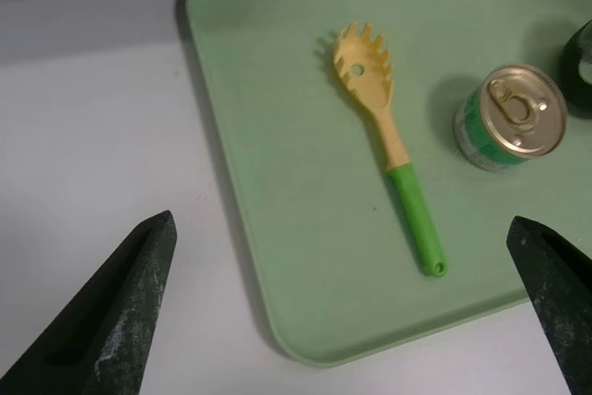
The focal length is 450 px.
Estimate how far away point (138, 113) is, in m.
0.274
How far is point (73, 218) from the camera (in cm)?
25.5
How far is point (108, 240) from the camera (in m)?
0.256
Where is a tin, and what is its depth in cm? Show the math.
Pixel: (511, 113)
Edge pixels: (472, 161), (552, 81)
Apparent size = √((552 − 472)² + (161 − 81)²) = 113 px
True size ≈ 7.5 cm
Distance = focal length × true size ÷ apparent size = 450 × 7.5 ÷ 113 = 29.9 cm
